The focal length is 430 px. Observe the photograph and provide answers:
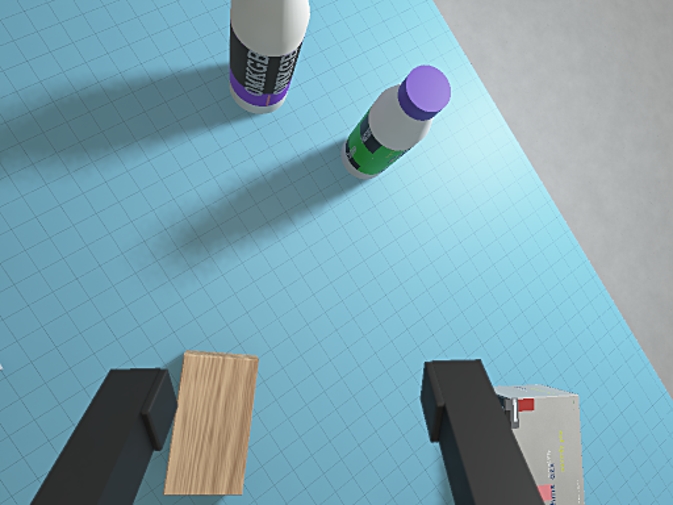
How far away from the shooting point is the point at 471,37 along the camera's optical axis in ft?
4.296

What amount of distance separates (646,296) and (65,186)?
5.258 ft

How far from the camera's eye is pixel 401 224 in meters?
0.384

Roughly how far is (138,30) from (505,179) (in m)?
0.349

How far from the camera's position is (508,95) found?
51.98 inches

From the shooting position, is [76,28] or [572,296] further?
[572,296]

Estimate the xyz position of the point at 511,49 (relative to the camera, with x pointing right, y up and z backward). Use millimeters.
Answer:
(552, 638, -1343)

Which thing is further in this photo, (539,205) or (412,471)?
(539,205)

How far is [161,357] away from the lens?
0.322m

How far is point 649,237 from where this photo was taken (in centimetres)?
140.1

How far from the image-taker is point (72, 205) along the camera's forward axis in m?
0.318

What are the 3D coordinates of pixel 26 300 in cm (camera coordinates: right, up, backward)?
(-22.0, -3.4, -30.4)

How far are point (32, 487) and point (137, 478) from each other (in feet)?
0.899

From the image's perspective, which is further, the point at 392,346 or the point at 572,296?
the point at 572,296

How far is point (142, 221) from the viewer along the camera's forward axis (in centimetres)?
32.9

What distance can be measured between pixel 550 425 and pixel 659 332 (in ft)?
4.395

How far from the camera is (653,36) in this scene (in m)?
1.505
